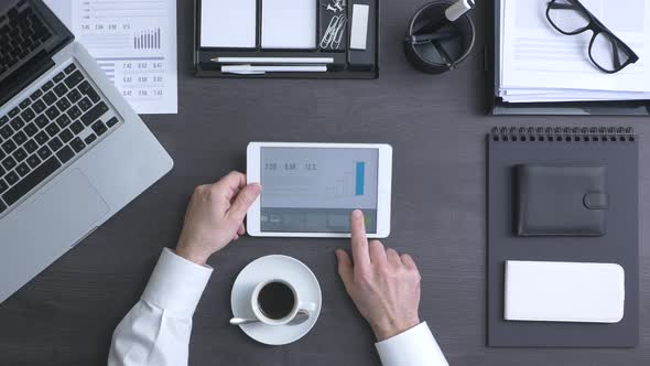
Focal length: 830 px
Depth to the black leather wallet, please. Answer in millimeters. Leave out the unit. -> 1133
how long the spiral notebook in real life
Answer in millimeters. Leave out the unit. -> 306
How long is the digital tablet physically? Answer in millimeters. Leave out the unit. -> 197
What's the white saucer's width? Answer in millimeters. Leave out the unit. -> 124
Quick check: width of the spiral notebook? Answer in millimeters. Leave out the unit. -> 207
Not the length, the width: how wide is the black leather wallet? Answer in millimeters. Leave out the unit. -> 124
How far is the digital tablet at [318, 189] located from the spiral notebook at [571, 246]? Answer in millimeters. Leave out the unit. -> 362
